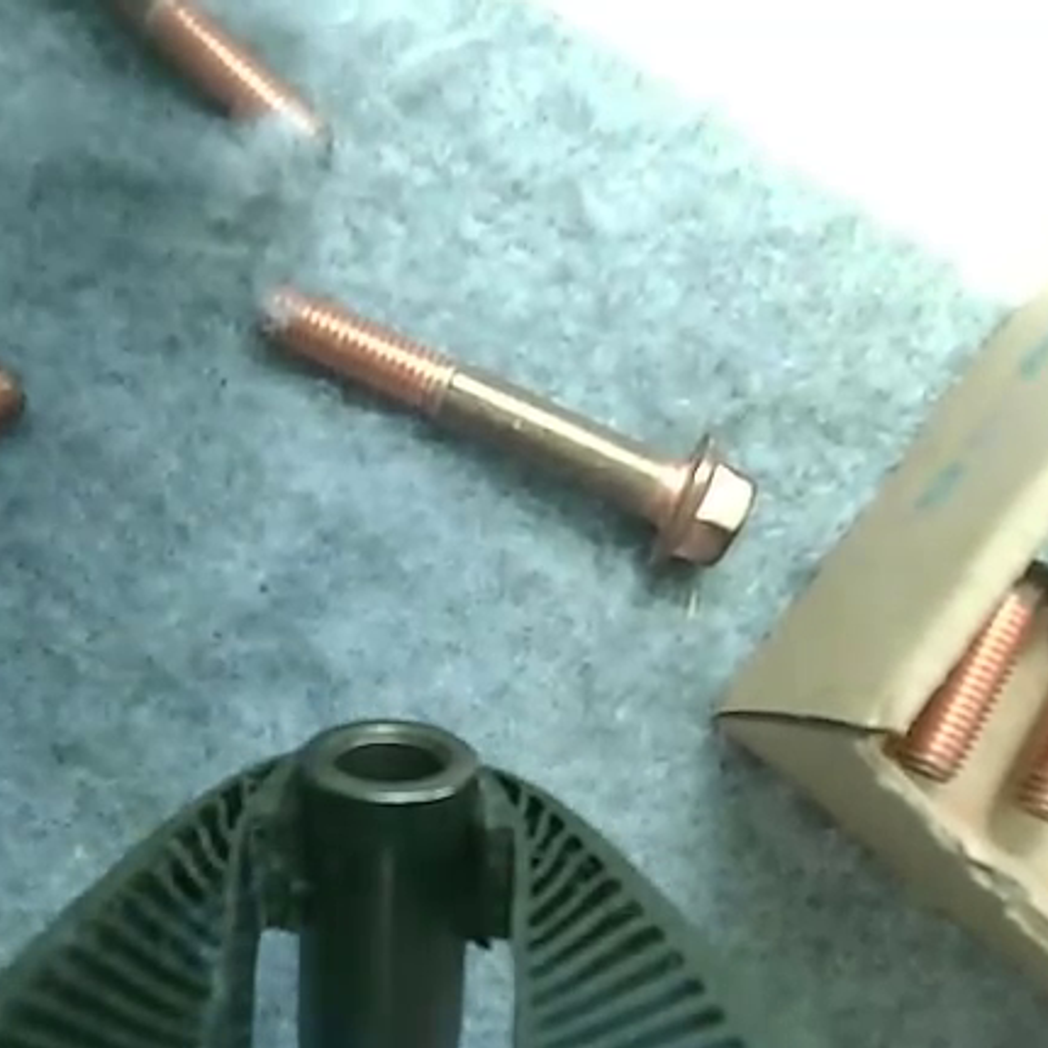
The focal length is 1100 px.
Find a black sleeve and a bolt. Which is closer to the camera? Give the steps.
Black sleeve: pixel (376, 902), depth ≈ 11.5 cm
Bolt: pixel (505, 430), depth ≈ 15.8 cm
Comparison: 11.5 < 15.8
Closer: black sleeve
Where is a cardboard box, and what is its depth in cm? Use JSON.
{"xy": [898, 566], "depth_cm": 13.5}
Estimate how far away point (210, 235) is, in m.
0.164
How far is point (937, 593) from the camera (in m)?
0.119
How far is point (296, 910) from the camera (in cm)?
11.8
